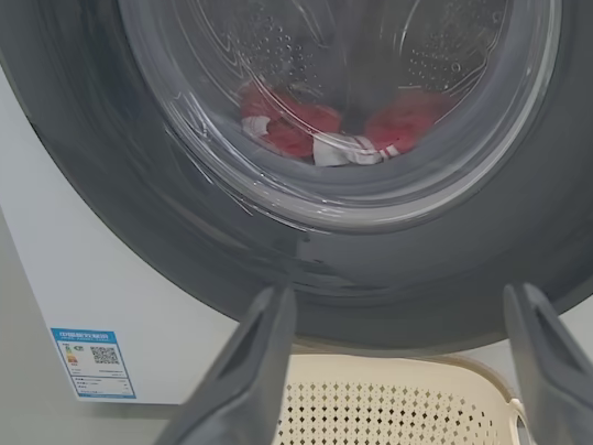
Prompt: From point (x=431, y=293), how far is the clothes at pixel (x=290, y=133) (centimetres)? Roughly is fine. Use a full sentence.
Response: The distance from point (x=431, y=293) to the clothes at pixel (x=290, y=133) is 21cm.

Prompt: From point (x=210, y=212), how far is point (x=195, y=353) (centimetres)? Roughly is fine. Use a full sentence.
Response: The distance from point (x=210, y=212) to point (x=195, y=353) is 20cm.

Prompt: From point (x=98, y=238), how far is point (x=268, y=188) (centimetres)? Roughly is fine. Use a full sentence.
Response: The distance from point (x=98, y=238) to point (x=268, y=188) is 17cm.

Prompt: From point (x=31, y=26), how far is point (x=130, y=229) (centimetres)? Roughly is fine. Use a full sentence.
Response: The distance from point (x=31, y=26) to point (x=130, y=229) is 16cm.

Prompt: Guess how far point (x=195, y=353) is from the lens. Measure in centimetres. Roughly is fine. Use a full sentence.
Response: From the lens, point (x=195, y=353) is about 58cm away.

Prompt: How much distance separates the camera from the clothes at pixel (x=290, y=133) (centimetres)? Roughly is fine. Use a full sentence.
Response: Seen from the camera, the clothes at pixel (x=290, y=133) lies at a depth of 50cm.

